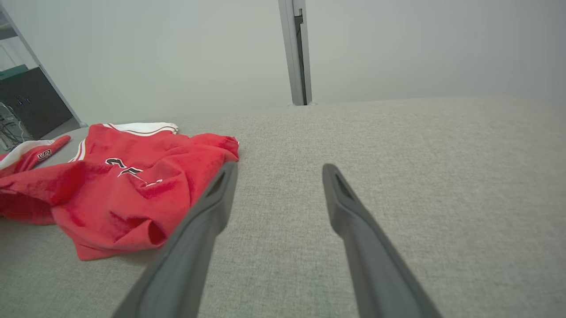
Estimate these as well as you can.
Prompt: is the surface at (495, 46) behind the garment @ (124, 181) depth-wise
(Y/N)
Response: Y

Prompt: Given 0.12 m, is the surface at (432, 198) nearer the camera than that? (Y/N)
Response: N

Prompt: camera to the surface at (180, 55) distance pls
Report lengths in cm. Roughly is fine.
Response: 67 cm

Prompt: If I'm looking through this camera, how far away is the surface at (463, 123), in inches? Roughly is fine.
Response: 11 in

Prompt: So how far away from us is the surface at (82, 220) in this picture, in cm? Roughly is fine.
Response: 20 cm

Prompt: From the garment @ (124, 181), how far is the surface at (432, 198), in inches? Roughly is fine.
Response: 11 in

